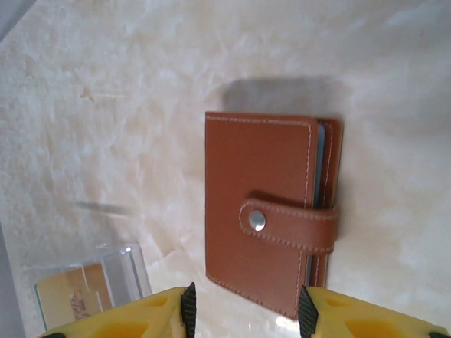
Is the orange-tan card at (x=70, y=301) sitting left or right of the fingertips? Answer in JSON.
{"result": "left"}
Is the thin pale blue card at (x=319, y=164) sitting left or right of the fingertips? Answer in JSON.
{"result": "right"}
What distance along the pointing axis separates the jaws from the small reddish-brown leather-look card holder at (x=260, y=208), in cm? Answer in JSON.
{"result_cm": 6.3}
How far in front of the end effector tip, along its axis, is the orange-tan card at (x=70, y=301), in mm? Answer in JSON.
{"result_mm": 134}
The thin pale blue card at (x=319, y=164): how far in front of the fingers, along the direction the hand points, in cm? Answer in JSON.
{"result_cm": 6.0}
